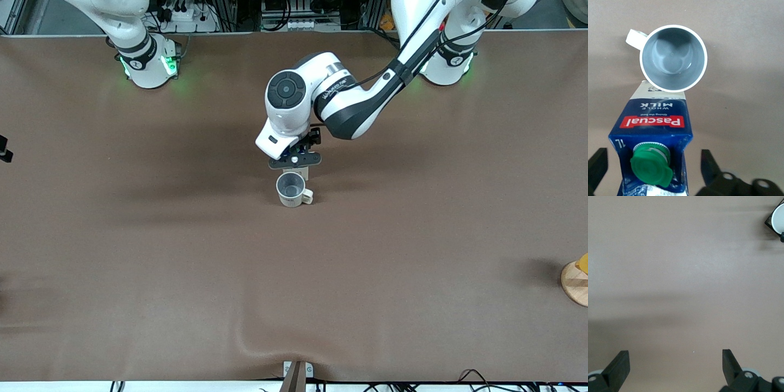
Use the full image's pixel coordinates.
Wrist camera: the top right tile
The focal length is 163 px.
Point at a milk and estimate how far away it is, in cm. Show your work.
Pixel: (650, 152)
Endpoints: (609, 138), (692, 138)
Apparent size = 692 - 609 = 83 px
Real size ~ 6.5 cm
Distance from the camera = focal length * real size / apparent size = 163 * 6.5 / 83 = 12.8 cm
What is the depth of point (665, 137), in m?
0.125
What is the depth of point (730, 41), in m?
0.276
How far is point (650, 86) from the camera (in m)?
0.248
